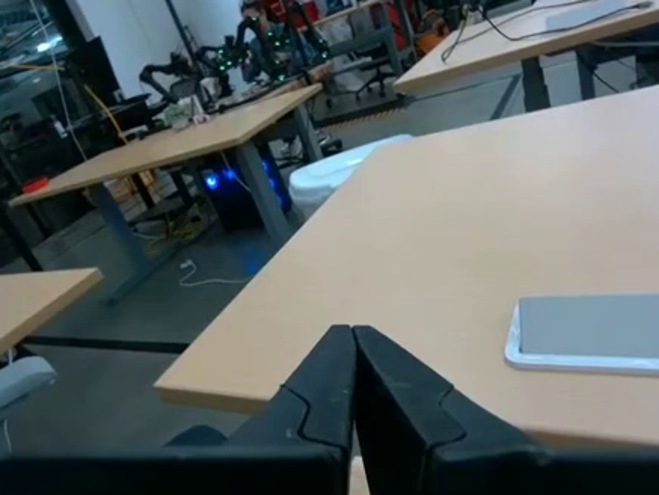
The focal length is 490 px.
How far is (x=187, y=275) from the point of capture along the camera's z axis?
285.3cm

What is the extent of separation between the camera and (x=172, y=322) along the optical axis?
2.394 metres

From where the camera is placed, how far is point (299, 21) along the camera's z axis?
3.545 m

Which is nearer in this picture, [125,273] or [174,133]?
[174,133]

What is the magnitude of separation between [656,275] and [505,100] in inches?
141.93

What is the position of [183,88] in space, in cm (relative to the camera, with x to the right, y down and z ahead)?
(-96.9, -104.7, 319.7)

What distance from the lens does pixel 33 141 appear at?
4.051m

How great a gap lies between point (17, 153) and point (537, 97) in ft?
13.505

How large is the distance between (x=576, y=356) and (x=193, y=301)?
2.349 m

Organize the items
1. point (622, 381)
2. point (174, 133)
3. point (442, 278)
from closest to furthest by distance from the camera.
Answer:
point (622, 381) → point (442, 278) → point (174, 133)

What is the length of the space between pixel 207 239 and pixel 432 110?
85.02 inches

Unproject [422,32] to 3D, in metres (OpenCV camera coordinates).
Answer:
(0.885, -2.055, 4.760)

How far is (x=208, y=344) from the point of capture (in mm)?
574

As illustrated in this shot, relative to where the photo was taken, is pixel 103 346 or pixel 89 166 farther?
pixel 89 166

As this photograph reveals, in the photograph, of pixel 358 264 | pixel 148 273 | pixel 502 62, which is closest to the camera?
pixel 358 264

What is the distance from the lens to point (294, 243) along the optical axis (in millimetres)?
753

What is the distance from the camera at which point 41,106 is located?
13.917ft

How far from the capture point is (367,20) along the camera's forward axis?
203.08 inches

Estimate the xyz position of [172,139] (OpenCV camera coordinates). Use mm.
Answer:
(-847, -578, 2601)

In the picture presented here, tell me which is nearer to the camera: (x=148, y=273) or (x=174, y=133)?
(x=174, y=133)

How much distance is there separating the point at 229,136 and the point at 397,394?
209.0cm

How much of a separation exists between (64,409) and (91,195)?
1453 mm

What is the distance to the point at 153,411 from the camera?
5.820ft
